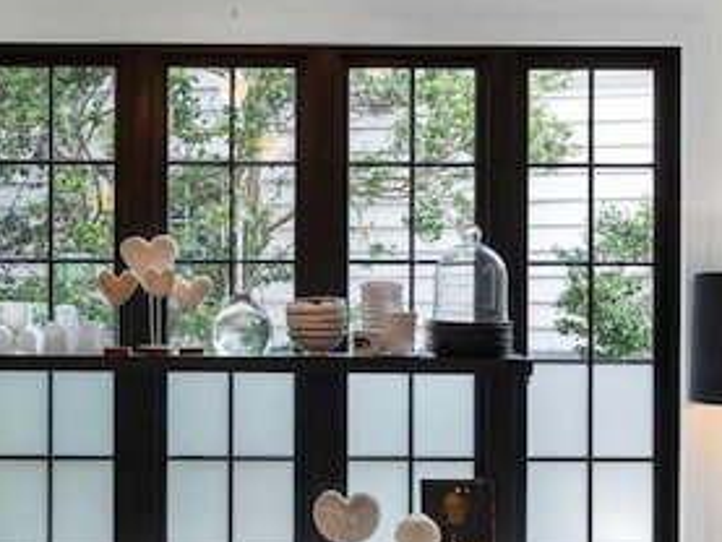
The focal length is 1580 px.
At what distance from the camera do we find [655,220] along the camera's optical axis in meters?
4.43

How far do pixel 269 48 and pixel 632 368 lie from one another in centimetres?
134

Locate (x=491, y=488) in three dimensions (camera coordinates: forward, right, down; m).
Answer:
(4.22, 0.35, 0.58)

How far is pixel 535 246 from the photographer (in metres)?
4.42

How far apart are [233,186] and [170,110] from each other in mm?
272

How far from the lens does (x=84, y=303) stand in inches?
170

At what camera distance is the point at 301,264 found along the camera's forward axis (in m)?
4.36

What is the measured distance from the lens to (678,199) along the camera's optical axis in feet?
14.5

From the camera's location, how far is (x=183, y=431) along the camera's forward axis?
437 centimetres

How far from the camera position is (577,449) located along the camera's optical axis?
14.5ft

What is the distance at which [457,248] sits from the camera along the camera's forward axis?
13.6 ft

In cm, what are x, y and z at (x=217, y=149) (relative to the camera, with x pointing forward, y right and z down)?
(436, -40, -34)

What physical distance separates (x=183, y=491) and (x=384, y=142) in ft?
3.67

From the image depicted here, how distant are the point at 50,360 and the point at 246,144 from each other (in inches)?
35.8

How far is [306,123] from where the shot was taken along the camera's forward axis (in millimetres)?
4355

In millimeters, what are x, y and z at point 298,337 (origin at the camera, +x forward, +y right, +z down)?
(3894, -155, 164)

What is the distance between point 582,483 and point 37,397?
5.03 feet

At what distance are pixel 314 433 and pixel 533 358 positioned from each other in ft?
2.10
